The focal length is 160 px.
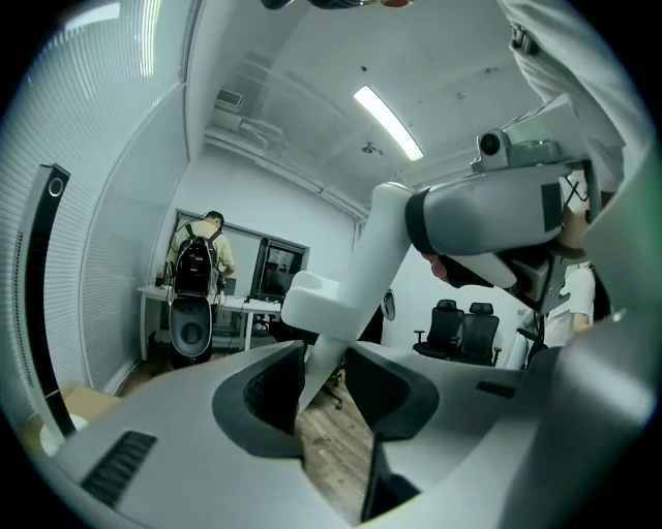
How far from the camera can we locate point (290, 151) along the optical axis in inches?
99.43

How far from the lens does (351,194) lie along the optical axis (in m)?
3.479

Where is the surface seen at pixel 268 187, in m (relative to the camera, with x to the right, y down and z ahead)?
(-1.015, -1.345, 2.408)

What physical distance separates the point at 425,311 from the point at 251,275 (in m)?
2.994

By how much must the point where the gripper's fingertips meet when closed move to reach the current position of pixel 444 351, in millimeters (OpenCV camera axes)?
(1520, 1078, 1512)

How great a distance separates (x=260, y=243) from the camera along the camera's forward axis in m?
2.465

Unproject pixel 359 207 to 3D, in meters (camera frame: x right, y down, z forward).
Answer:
(0.663, -1.249, 3.147)

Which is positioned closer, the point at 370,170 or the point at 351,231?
the point at 370,170

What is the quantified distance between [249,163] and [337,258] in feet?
8.010

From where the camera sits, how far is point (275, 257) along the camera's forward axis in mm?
2646

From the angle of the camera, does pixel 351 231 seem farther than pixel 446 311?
Yes

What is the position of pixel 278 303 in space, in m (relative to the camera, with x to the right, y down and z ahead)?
(-0.729, 0.553, 2.223)

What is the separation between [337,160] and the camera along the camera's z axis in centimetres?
269.9

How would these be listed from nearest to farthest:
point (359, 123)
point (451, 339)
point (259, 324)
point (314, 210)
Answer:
point (451, 339)
point (359, 123)
point (259, 324)
point (314, 210)

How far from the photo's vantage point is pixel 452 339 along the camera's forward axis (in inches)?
60.21

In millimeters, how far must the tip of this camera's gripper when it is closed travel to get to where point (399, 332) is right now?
3124

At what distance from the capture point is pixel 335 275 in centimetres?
322.1

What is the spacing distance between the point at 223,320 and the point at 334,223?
288.3 cm

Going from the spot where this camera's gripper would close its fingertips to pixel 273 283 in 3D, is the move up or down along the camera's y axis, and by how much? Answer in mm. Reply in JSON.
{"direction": "down", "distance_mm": 203}

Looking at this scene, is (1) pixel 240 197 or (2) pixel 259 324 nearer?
(1) pixel 240 197

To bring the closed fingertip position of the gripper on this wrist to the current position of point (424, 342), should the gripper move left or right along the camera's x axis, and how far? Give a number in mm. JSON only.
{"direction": "right", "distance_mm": 1469}

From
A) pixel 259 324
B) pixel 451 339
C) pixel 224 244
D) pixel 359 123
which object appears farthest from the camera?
pixel 259 324

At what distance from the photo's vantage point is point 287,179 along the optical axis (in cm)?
260.8

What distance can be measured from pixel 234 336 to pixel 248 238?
65.47 inches

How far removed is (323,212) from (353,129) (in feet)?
5.283

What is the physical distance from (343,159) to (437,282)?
2823 millimetres

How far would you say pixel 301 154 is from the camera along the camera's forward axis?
2.620m
